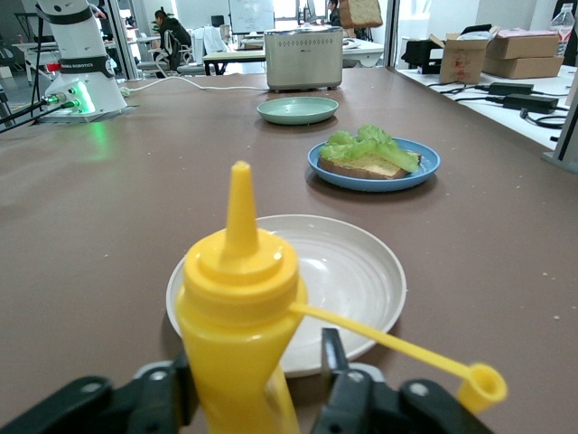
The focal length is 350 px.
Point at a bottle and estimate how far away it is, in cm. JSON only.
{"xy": [244, 282], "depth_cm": 9.6}
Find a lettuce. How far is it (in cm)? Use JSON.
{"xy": [372, 140], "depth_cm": 51.4}
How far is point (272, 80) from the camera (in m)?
1.159
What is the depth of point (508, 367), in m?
0.240
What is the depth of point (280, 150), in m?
0.655
